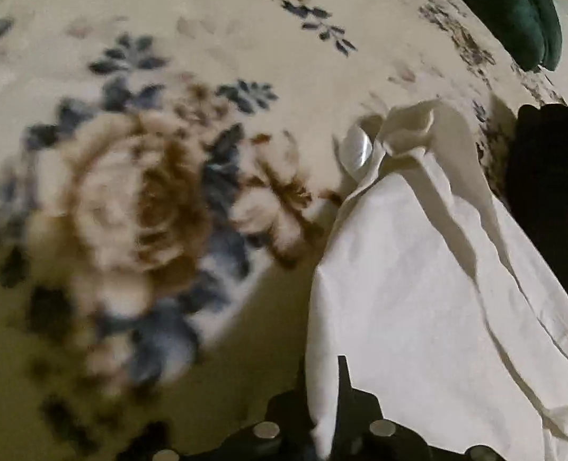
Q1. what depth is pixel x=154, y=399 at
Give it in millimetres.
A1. Estimated at 116 millimetres.

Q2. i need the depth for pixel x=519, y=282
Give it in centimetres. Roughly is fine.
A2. Close to 20 centimetres.

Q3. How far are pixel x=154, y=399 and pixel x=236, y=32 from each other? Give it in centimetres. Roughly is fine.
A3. Best guess: 24 centimetres.

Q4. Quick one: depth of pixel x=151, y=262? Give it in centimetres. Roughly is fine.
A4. Somewhere near 14 centimetres.

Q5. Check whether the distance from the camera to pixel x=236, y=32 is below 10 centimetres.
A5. no

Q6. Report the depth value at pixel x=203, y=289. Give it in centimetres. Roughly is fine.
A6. Depth: 14 centimetres.

